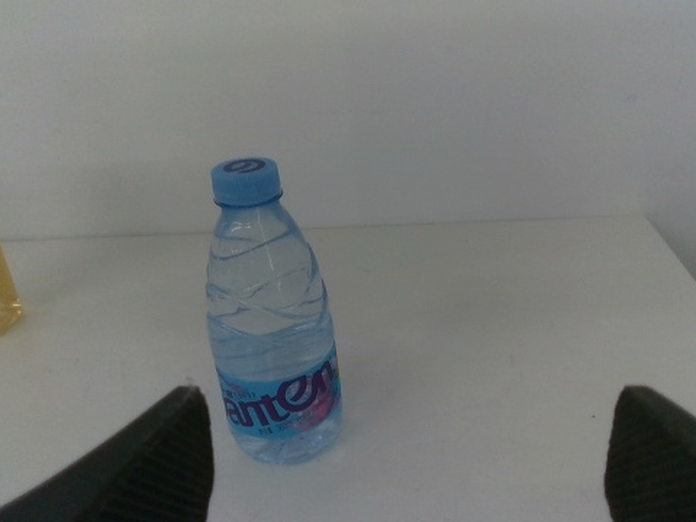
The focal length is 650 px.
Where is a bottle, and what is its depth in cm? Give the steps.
Position in the image: (270, 325)
Edge pixels: (240, 160), (294, 461)
Apparent size = √((294 − 240)² + (461 − 160)²) = 306 px
Real size ≈ 16.6 cm
Depth = focal length × real size ÷ apparent size = 650 × 16.6 ÷ 306 = 35.3 cm
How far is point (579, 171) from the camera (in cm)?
61.8
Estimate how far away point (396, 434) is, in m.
0.381
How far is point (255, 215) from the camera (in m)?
0.311
